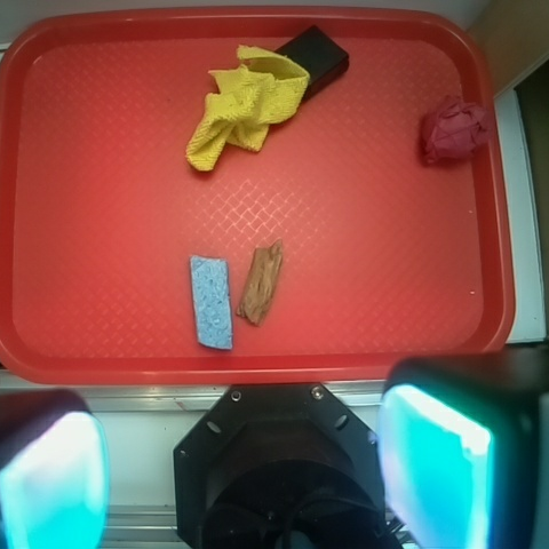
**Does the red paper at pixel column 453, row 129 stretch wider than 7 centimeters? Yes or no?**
no

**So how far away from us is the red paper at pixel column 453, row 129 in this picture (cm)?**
Its depth is about 27.5 centimeters.

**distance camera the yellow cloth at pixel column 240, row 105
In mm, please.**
Around 277 millimeters.

